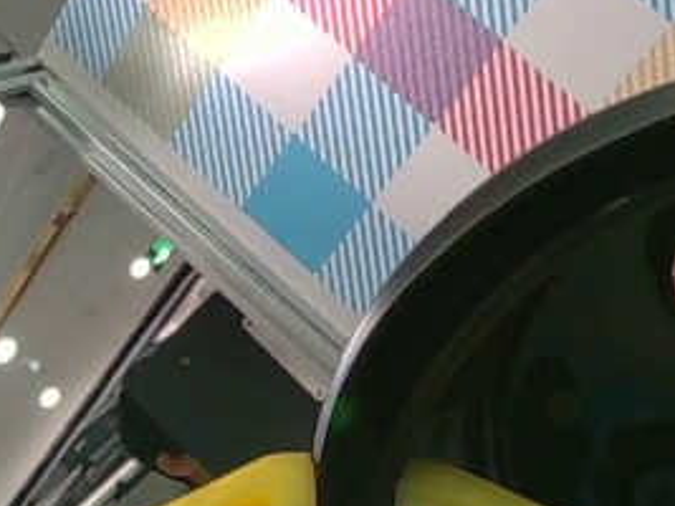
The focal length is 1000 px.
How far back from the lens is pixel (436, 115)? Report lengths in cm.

78.4 centimeters

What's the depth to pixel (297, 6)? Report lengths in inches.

31.5 inches

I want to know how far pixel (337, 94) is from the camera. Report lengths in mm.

811 millimeters

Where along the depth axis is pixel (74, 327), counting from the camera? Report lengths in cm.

503.0 centimeters

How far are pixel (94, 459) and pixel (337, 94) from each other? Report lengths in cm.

484.4 centimeters

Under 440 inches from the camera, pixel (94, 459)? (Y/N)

Y

